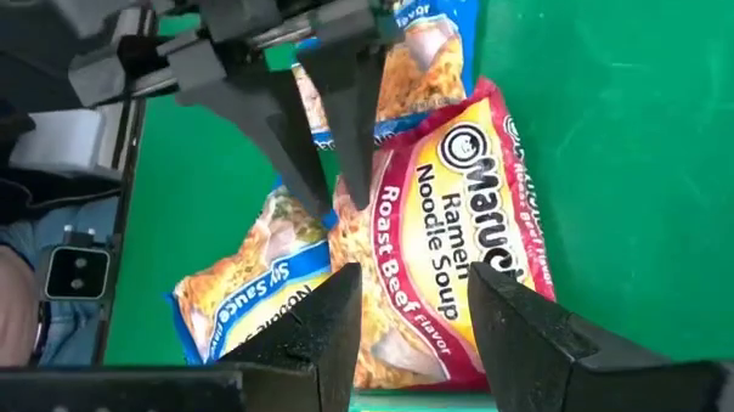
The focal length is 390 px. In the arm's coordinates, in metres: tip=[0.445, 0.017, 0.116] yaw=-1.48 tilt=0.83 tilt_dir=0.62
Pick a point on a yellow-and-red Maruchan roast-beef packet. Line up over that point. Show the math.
Yellow-and-red Maruchan roast-beef packet: pixel (450, 231)
Spot straight below the gripper: (511, 313)
Offset right in the image ≈ -0.013 m
Offset up in the image ≈ 0.032 m
Image right, in the arm's axes = (cos(yaw), sin(yaw)) = (cos(-1.48), sin(-1.48)) = (0.091, -0.996)
Image up, in the arm's axes = (-sin(yaw), cos(yaw)) = (0.996, 0.091)
Move = offset right * image right + offset up * image up = -0.013 * (0.091, -0.996) + 0.032 * (0.996, 0.091) = (0.031, 0.016) m
Target = tip + move = (0.445, 0.017) + (0.031, 0.016) = (0.476, 0.033) m
Distance to move = sqrt(0.031^2 + 0.016^2) = 0.035 m
Lined up before moving (within 0.02 m)? 0.035 >= 0.02, so no
